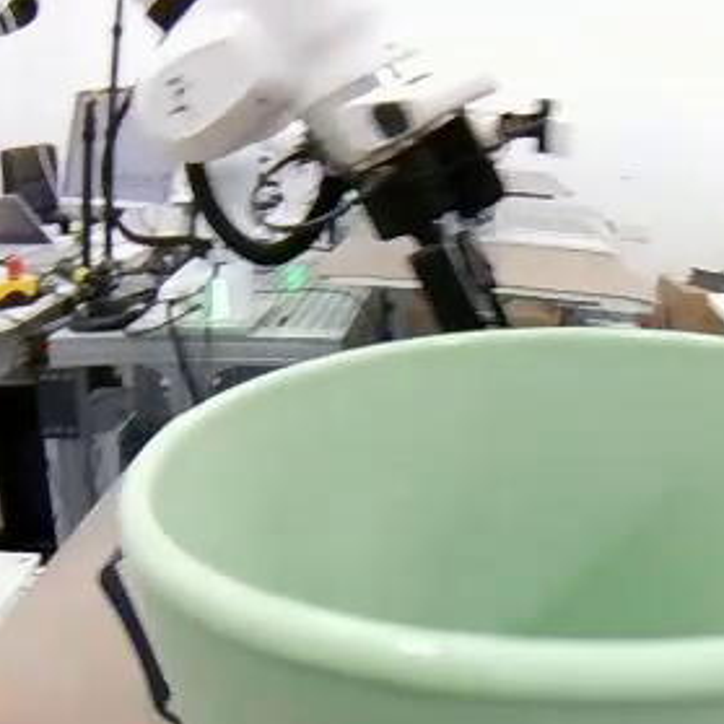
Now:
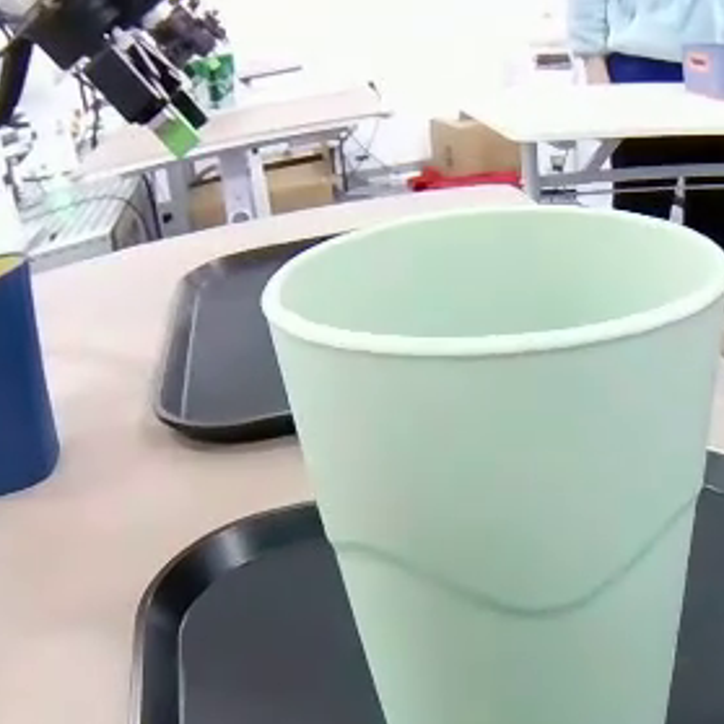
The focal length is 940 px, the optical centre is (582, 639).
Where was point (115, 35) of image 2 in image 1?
[446, 222]
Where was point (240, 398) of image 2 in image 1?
hidden
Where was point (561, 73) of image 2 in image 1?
out of view
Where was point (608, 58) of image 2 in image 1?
out of view
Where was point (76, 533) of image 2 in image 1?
out of view
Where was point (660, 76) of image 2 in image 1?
out of view
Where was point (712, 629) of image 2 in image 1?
out of view
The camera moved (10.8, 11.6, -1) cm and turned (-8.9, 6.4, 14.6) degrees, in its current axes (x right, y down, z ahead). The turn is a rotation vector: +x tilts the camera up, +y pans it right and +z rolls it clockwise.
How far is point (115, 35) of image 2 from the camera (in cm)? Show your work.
In image 1: (446, 222)
Lens distortion: too large to triangulate
Depth ~ 50.2 cm
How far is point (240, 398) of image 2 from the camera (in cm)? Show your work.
In image 1: hidden, so can't triangulate
Depth ~ 50.0 cm
